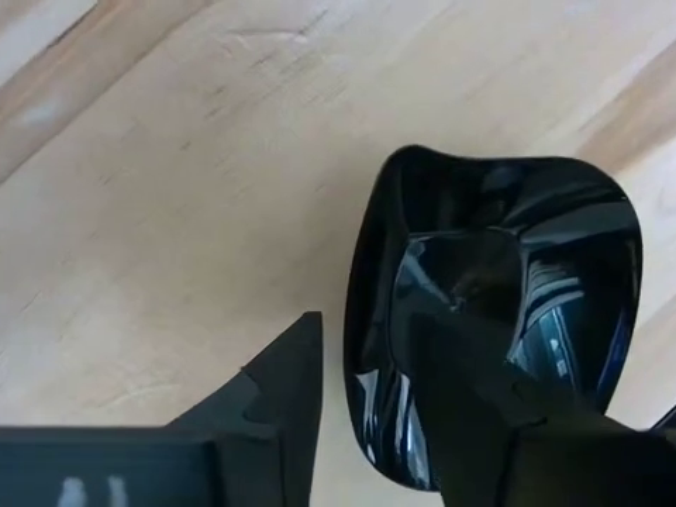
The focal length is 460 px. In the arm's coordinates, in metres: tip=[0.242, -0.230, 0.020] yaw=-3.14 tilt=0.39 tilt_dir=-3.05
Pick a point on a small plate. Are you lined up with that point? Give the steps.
Small plate: at (497, 297)
Spot straight below the gripper: (367, 331)
Error right in the picture ~ 0.031 m
Error up in the picture ~ 0.007 m
Picture right, in the arm's axes = (cos(yaw), sin(yaw)) = (cos(-3.14), sin(-3.14)) = (-1.000, -0.002)
Picture up, in the arm's axes = (-sin(yaw), cos(yaw)) = (0.002, -1.000)
Move = error right * picture right + error up * picture up = 0.031 * (-1.000, -0.002) + 0.007 * (0.002, -1.000) = (-0.031, -0.007) m
New position = tip + move = (0.242, -0.230) + (-0.031, -0.007) = (0.211, -0.237) m
Distance to move = sqrt((-0.031)**2 + (-0.007)**2) = 0.032 m
Lined up (within 0.02 m)? 0.032 >= 0.02, so no
